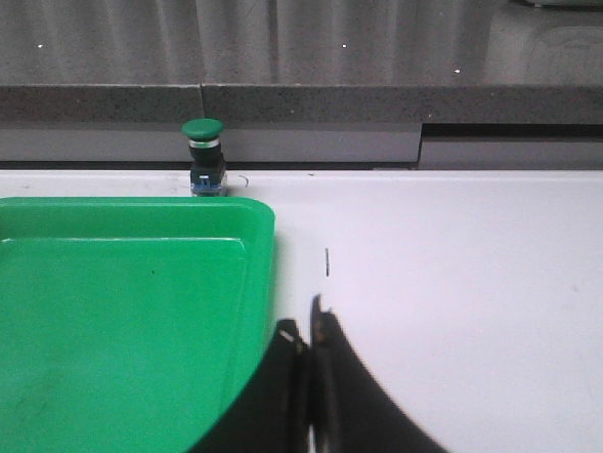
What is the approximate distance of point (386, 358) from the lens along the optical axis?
1.051 ft

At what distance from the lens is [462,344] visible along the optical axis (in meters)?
0.33

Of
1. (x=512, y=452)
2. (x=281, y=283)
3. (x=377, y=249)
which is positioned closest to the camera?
(x=512, y=452)

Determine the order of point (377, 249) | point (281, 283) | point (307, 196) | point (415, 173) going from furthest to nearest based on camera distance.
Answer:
point (415, 173), point (307, 196), point (377, 249), point (281, 283)

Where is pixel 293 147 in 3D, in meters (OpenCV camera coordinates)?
(-0.009, -0.085, 0.537)

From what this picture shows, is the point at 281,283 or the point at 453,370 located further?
the point at 281,283

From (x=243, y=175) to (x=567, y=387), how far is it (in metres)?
0.35

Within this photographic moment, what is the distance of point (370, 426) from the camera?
0.07 meters

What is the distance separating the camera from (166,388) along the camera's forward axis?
0.30 m

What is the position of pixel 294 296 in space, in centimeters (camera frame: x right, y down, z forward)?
(-0.5, 5.1, 37.0)

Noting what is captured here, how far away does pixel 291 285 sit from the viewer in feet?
1.25

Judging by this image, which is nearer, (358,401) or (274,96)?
(358,401)

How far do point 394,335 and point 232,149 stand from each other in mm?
289

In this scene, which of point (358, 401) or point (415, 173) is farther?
point (415, 173)

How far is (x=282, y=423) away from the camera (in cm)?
7.3

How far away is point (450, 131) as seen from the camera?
1.743 ft

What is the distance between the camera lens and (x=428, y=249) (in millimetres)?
419

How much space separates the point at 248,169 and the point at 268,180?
3.8 cm

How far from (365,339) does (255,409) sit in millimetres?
264

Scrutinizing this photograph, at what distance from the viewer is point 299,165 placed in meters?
0.55

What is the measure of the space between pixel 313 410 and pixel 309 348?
0.01 m

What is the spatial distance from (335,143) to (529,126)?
20.0 cm

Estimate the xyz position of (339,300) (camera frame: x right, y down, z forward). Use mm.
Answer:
(27, 54, 366)
